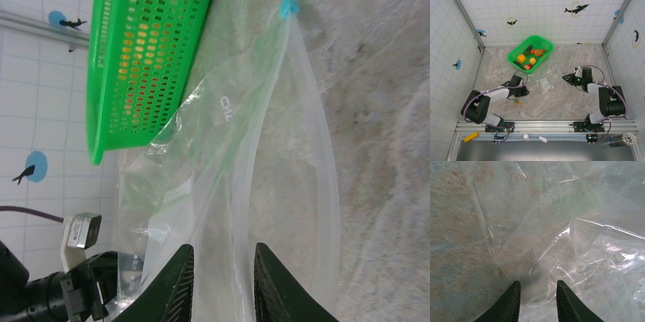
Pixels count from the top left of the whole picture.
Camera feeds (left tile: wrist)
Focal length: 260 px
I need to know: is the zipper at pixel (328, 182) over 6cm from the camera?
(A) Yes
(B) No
A
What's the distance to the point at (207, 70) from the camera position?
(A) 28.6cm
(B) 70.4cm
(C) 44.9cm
A
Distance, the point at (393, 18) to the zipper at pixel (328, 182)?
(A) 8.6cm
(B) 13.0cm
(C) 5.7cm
A
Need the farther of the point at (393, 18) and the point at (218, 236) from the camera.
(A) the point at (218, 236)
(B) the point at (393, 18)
A
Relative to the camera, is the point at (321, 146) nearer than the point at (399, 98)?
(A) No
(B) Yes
A
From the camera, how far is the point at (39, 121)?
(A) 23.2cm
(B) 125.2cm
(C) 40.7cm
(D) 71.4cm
D
